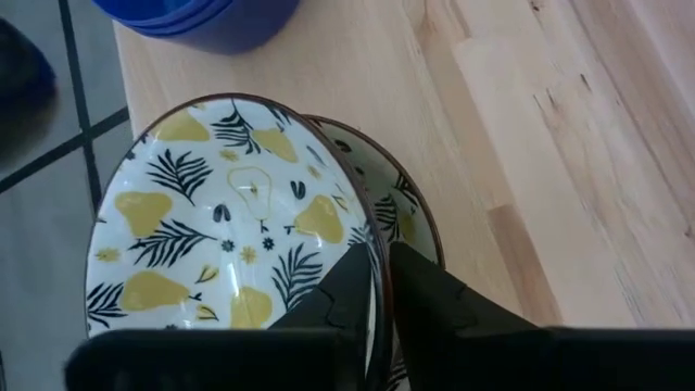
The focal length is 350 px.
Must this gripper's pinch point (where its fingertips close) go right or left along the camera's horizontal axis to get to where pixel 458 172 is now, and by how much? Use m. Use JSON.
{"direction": "right", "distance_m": 0.041}

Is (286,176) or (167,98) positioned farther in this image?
(167,98)

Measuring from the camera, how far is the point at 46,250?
6.286 feet

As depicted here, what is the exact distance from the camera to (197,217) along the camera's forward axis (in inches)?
5.64

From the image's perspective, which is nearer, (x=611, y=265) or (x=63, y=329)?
(x=611, y=265)

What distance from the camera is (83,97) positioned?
191.2cm

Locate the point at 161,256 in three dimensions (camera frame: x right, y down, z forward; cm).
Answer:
(-7.8, 2.4, 14.5)

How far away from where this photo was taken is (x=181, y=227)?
14.4 centimetres

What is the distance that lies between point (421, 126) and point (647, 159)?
20.4 cm

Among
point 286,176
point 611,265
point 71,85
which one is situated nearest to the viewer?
point 286,176

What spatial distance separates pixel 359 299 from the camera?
7.0cm

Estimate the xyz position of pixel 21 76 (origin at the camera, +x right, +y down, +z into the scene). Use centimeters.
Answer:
(-196.6, -73.1, 208.3)

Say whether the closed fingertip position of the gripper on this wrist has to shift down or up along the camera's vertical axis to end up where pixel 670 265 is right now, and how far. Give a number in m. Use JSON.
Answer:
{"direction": "down", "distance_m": 0.028}

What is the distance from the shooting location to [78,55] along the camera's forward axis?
1960mm

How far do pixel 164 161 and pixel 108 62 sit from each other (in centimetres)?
223.3

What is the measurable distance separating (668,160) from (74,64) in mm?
2582

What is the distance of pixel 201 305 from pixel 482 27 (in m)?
0.312

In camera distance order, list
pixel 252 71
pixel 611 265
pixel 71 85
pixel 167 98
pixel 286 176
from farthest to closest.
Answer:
pixel 71 85
pixel 611 265
pixel 167 98
pixel 252 71
pixel 286 176

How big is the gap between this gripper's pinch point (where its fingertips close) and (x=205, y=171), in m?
0.076

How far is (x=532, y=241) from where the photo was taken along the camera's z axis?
28.1 centimetres

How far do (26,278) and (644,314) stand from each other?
2.676 m

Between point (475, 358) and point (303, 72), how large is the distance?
0.180 meters

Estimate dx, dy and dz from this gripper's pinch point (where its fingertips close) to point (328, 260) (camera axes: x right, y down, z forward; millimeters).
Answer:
(-17, 2, 12)

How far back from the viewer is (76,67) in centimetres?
195.8

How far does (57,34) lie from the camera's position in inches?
80.72

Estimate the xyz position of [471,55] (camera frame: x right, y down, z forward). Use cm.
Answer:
(10.8, -12.7, 31.1)
